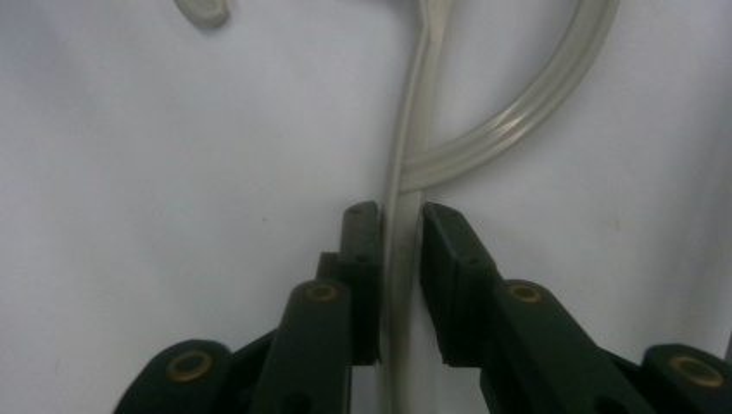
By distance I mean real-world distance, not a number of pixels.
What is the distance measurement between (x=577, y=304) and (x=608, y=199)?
0.031 meters

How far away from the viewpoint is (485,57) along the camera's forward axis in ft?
0.357

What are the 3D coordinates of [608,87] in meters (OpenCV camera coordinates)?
(0.069, -0.035, 0.106)

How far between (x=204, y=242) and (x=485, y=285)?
0.083 meters

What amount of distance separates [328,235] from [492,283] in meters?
0.054

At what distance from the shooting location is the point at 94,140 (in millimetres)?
117

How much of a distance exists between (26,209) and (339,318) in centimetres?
11.9

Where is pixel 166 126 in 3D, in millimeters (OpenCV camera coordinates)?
(-61, -25, 116)

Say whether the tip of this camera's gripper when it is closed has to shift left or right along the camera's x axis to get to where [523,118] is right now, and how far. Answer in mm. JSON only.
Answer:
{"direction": "right", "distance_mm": 28}

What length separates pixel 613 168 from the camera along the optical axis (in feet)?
0.343

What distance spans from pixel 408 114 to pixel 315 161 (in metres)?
0.034

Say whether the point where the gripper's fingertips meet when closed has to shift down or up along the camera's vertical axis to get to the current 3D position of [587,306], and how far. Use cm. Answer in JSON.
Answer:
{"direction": "down", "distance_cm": 1.9}

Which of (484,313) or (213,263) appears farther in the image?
(213,263)

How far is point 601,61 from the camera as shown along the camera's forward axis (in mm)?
106

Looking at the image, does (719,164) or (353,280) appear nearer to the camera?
(353,280)

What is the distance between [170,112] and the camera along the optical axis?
0.380ft

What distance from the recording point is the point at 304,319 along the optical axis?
60 mm

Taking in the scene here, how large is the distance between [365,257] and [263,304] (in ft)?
0.170

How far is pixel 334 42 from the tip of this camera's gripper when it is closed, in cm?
6.1

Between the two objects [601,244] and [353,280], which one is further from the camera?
[601,244]

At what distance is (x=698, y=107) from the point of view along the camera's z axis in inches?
4.08

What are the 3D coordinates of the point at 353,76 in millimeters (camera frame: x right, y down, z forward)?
(-3, -39, 112)

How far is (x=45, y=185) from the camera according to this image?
11.8 centimetres

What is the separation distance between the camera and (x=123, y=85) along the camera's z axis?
11.8cm

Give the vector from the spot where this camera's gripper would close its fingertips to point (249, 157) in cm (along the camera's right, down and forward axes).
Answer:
(-4.4, -2.4, 0.0)
